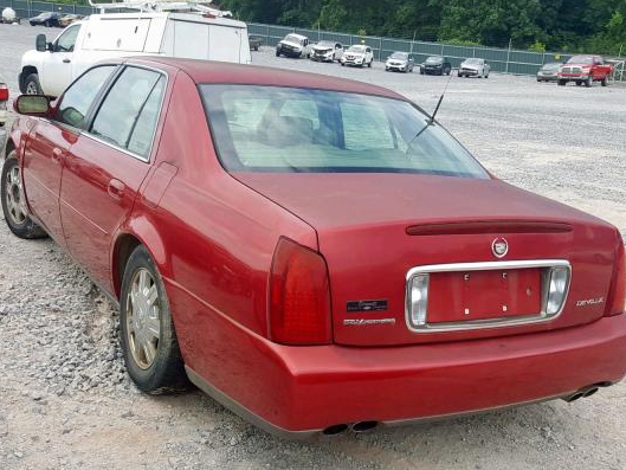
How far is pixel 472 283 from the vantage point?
2.90 metres

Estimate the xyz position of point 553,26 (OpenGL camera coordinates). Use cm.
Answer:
(2477, 2147, -7936)

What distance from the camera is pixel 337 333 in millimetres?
2702

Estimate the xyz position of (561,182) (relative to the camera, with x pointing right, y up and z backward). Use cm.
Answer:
(335, 70, -1032)

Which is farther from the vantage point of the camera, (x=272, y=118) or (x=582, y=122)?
(x=582, y=122)

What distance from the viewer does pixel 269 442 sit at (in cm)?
331

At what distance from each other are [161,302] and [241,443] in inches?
28.0

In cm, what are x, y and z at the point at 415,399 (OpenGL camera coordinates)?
(38, -60, -277)

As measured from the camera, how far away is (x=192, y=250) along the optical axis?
3.11 m

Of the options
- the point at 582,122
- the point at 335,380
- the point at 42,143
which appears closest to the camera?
the point at 335,380

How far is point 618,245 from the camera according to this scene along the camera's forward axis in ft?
10.9

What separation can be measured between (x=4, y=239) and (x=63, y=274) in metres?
1.04

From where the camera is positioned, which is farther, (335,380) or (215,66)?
(215,66)

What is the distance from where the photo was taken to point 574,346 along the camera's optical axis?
3101 mm

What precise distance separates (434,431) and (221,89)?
76.1 inches

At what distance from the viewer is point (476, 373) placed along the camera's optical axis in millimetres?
2841

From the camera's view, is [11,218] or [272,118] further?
[11,218]

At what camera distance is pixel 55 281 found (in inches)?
204

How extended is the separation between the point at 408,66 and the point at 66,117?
47.2 m

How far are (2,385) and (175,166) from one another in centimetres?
137

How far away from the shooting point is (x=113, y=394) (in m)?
3.66

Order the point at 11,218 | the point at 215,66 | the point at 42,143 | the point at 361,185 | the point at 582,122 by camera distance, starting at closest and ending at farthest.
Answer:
the point at 361,185, the point at 215,66, the point at 42,143, the point at 11,218, the point at 582,122

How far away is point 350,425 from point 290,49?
52.4 metres
